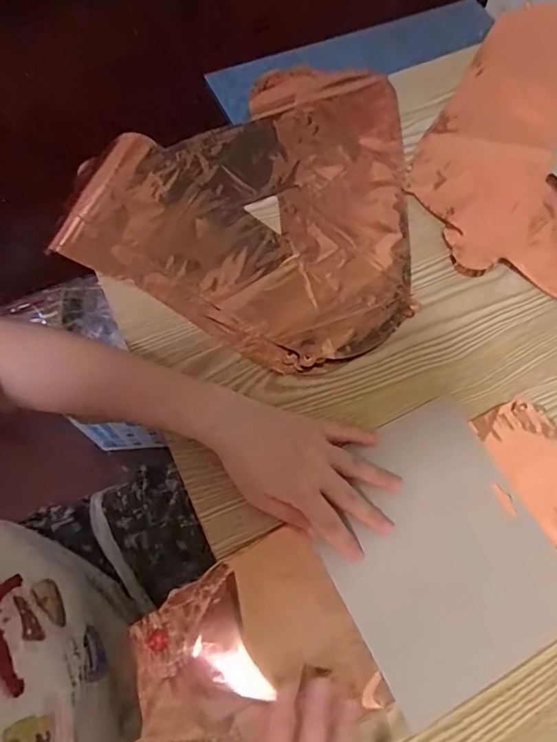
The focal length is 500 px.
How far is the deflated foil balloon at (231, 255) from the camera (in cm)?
51.7
